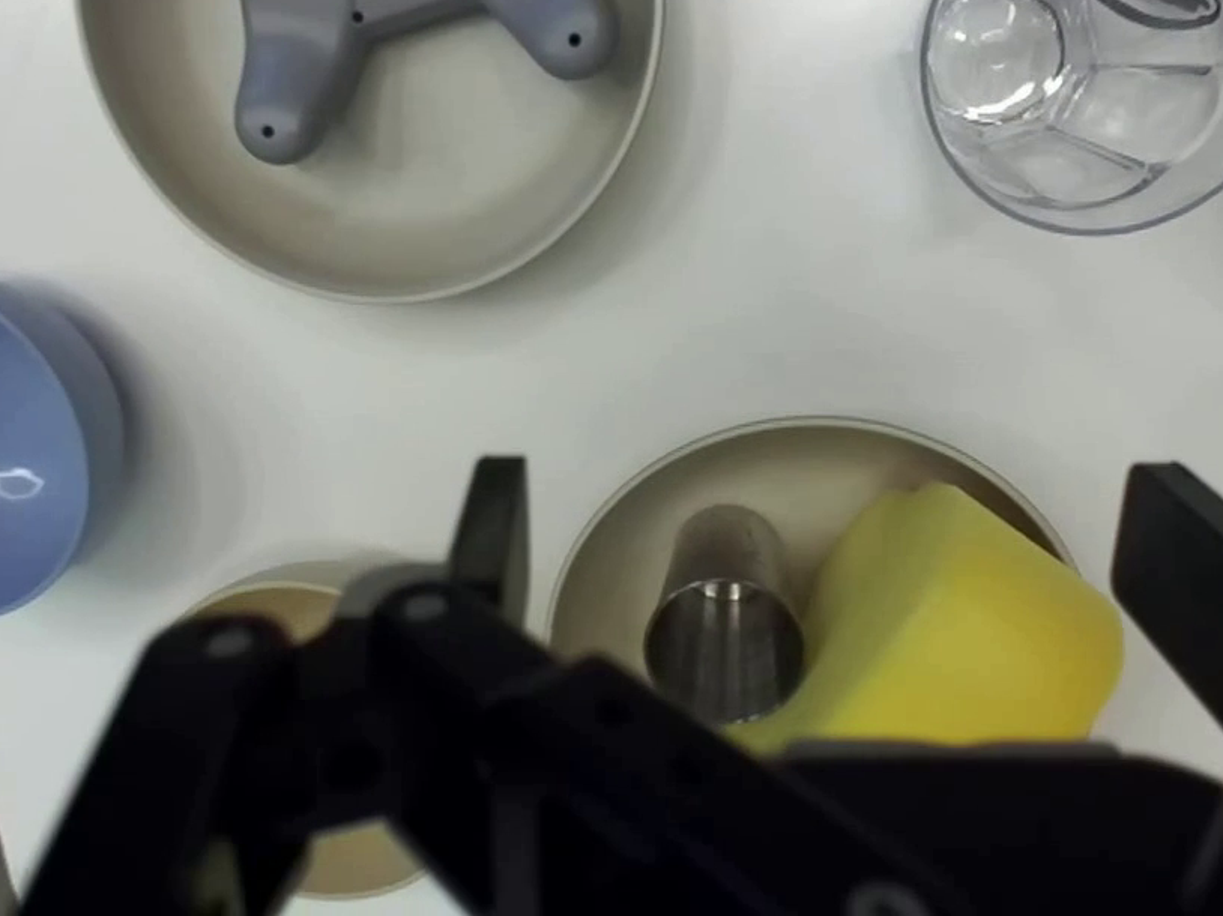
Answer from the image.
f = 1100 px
Operator: To slide the metal cup until it touches the yellow sponge, which way, left or right, must the metal cup be pushed as seen in the image?
Robot: Right
Operator: Is a leftward move in the image the correct choice for getting from the yellow sponge to the metal cup?
Robot: Yes
